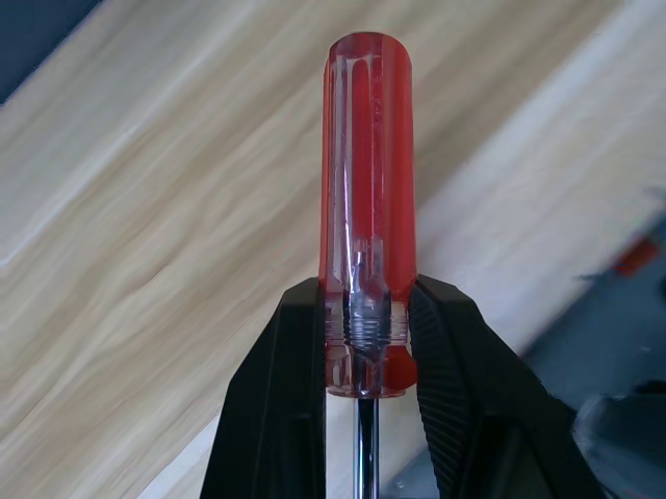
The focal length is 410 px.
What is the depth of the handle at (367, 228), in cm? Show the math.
Actual span ≈ 9.0 cm
Edges: (367, 32), (367, 398)
Span in the image = 398 - 32 = 366 px
Distance from the camera = focal length * actual span / span in the image = 410 * 9.0 / 366 = 10.1 cm
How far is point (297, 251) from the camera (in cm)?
16.1
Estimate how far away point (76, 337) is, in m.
0.187
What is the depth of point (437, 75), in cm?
15.7
